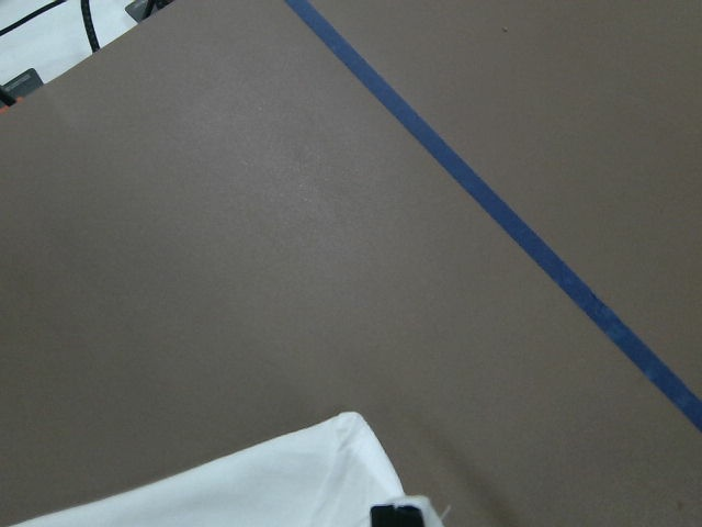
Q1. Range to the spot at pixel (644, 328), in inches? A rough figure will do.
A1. Approx. 9 inches.

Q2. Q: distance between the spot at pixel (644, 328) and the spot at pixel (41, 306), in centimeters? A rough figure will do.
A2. Approx. 28 centimeters.

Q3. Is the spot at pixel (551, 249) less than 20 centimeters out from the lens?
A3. No.

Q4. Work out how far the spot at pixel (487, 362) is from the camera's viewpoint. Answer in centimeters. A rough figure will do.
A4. Approx. 22 centimeters.

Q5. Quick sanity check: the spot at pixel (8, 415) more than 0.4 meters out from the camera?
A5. No.

